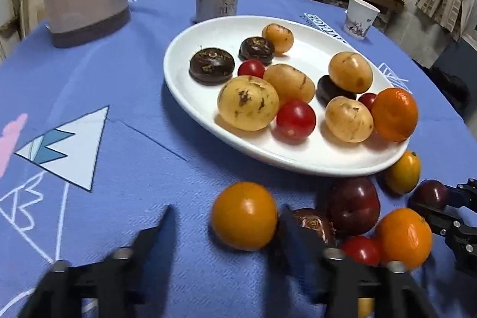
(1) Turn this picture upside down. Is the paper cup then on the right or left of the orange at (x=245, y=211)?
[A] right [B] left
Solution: B
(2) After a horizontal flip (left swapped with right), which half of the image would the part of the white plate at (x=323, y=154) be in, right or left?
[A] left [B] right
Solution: A
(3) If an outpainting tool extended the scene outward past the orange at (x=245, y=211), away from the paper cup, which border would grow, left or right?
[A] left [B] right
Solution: A
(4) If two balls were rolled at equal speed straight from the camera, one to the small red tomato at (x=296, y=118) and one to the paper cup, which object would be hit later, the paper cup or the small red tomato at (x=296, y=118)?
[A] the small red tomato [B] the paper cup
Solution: B
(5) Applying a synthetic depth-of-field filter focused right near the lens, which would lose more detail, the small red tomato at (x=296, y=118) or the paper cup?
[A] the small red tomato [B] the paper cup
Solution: B
